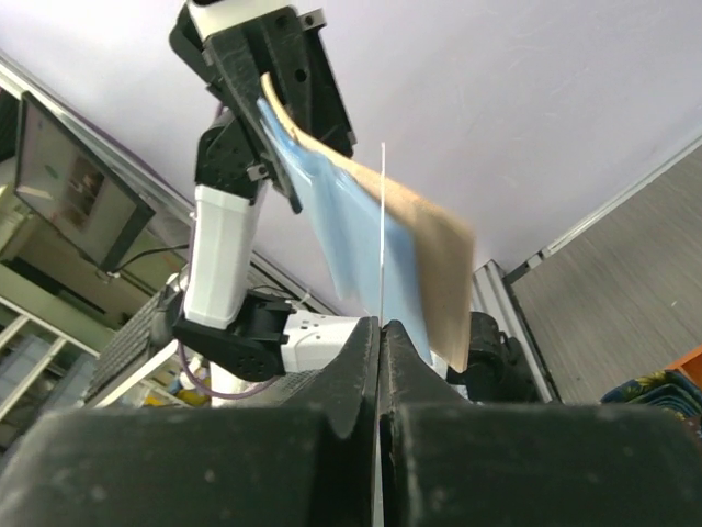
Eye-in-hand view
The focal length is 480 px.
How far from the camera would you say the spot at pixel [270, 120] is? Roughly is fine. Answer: 262mm
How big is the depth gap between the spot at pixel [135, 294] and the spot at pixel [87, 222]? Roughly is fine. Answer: 3354mm
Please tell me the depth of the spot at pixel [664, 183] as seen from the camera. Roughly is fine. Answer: 642mm
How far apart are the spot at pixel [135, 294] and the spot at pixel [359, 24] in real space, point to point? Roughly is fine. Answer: 3941mm
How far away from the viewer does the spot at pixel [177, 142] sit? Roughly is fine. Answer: 755mm
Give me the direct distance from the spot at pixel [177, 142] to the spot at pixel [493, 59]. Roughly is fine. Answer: 493mm
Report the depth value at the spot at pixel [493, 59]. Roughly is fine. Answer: 679mm
